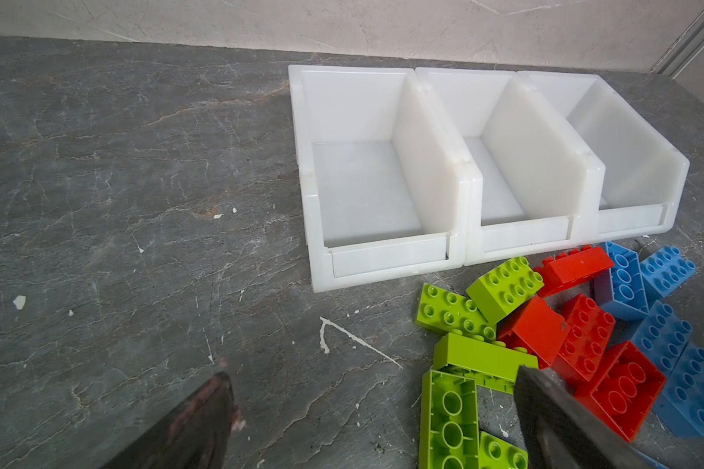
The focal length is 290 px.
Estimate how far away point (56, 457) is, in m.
0.16
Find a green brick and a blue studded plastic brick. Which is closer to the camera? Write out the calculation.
Green brick: pixel (506, 287), depth ≈ 23.2 cm
Blue studded plastic brick: pixel (618, 285), depth ≈ 26.2 cm
Compare the depths: 23.2 < 26.2
Answer: green brick
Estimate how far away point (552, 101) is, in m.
0.37
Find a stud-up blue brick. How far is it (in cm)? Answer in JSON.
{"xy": [689, 398], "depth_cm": 21.9}
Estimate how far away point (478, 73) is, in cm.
31.3
